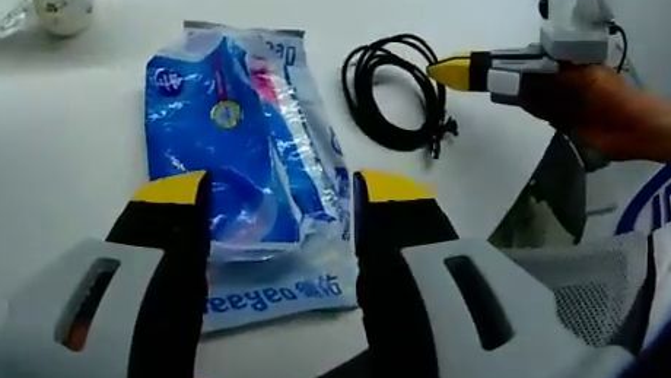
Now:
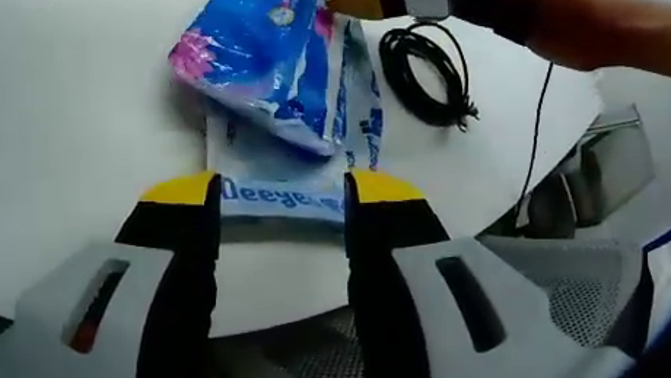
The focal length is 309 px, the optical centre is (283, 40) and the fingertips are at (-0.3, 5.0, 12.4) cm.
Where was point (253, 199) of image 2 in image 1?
[222, 309]
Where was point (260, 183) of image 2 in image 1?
[230, 288]
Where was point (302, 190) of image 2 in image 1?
[275, 283]
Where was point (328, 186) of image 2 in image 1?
[304, 268]
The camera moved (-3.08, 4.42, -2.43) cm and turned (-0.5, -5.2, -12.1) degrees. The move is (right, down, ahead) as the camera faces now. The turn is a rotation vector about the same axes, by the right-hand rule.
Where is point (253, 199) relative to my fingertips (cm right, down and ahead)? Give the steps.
In image 1: (222, 309)
Lens distortion: too large to triangulate
Depth by eye ≈ 13.1 cm
Right of the camera ≈ -1.4 cm
Down from the camera ≈ 7.4 cm
From the fingertips = (right, down, depth) - fingertips = (-1.4, 7.4, 13.1) - (-0.3, 5.0, 12.4) = (-1.1, 2.4, 0.7) cm
Between the fingers? no
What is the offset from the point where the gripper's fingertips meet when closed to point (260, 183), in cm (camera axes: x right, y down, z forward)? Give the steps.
In image 1: (230, 288)
Lens distortion: too large to triangulate
Depth by eye ≈ 14.7 cm
Right of the camera ≈ -1.2 cm
Down from the camera ≈ 7.3 cm
From the fingertips = (right, down, depth) - fingertips = (-1.2, 7.3, 14.7) - (-0.3, 5.0, 12.4) = (-0.9, 2.3, 2.3) cm
Between the fingers? no
